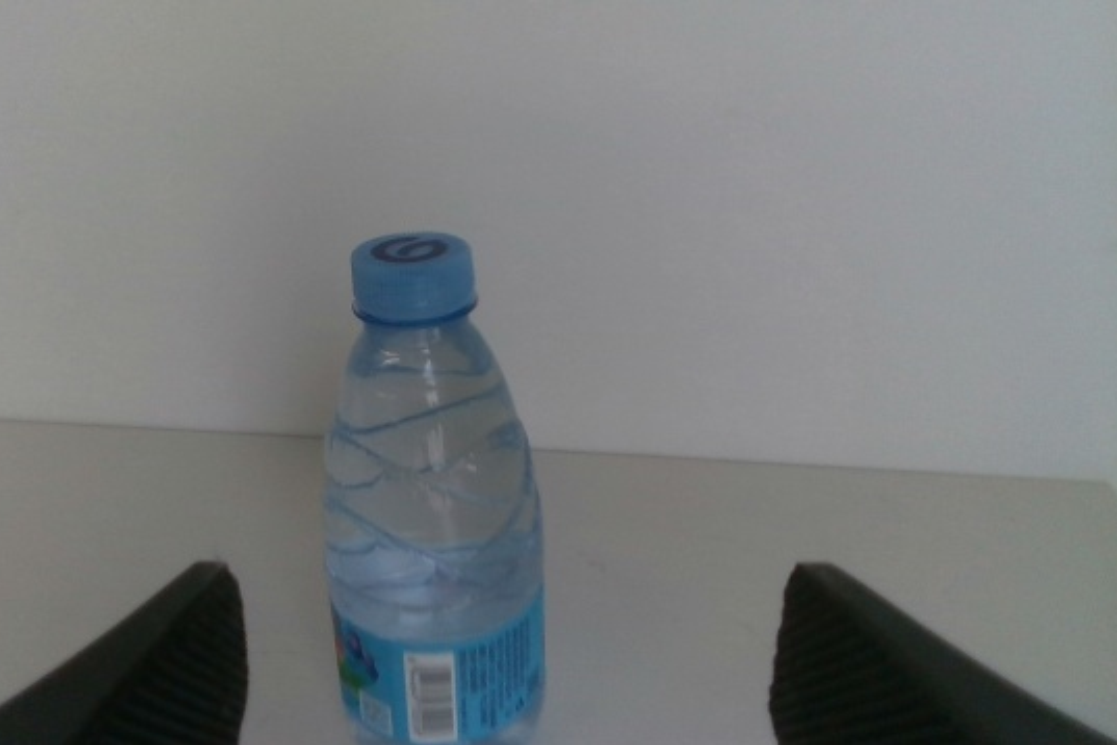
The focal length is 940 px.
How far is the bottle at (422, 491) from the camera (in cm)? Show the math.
True size ≈ 6.2 cm
Opposite edges: (325, 491), (537, 491)
Size in pixels = 537 − 325 = 212 px
Depth = focal length × true size / size in pixels = 940 × 6.2 / 212 = 27.5 cm
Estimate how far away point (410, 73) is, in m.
0.395
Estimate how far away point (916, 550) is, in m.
0.385
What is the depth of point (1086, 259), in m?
0.378
